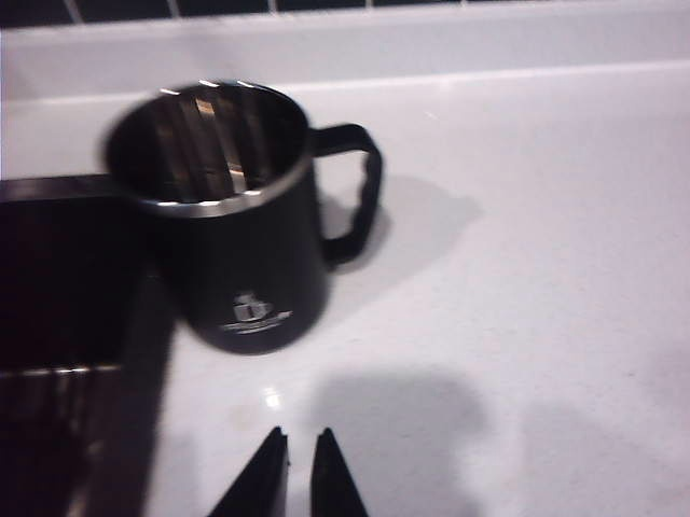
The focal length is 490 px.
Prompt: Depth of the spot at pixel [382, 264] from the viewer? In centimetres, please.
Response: 29.8 cm

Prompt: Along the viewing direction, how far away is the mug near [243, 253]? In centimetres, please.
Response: 19.8 cm

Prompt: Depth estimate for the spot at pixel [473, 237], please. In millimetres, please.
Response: 310 mm

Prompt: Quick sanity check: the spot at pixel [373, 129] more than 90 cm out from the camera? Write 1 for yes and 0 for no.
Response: 0

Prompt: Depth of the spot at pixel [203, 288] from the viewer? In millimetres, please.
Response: 212 mm

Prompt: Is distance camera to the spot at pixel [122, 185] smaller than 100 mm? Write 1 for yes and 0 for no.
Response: 0

